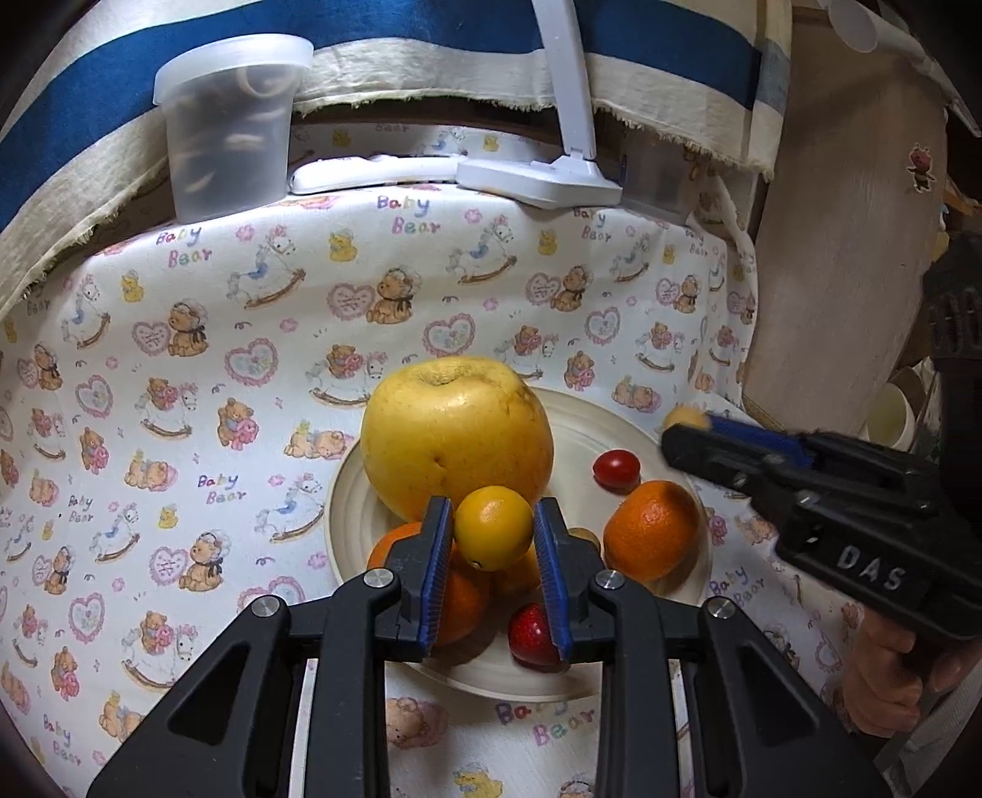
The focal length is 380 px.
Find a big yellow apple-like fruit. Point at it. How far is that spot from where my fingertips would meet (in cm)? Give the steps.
Where the fingertips would meet: at (488, 508), depth: about 13.1 cm
Big yellow apple-like fruit: at (452, 428), depth: about 14.2 cm
Ahead = object depth - fingertip depth = 14.2 - 13.1 = 1.1 cm
Right of the fingertips: about -1.4 cm
Down from the fingertips: about -2.8 cm
Total distance = sqrt(ahead^2 + right^2 + down^2) = sqrt(1.1^2 + (-1.4)^2 + (-2.8)^2) = 3.3 cm
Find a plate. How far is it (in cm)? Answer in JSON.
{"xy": [479, 666], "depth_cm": 12.6}
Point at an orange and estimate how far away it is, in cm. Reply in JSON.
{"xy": [649, 533], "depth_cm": 14.7}
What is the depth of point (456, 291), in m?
0.23
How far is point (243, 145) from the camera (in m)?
0.14
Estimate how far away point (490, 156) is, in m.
0.28
